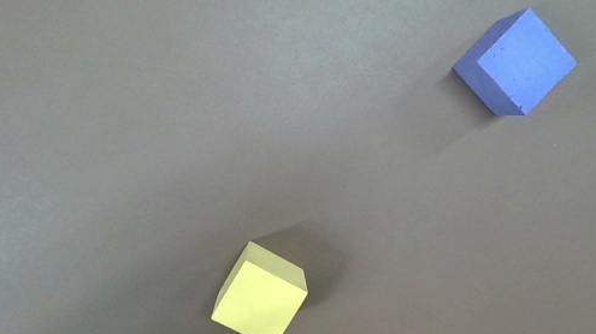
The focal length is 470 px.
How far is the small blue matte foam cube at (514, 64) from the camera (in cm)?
37.4
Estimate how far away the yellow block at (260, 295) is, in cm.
40.1
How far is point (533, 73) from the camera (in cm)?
37.1
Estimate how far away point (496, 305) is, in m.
0.490
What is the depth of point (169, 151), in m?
0.408
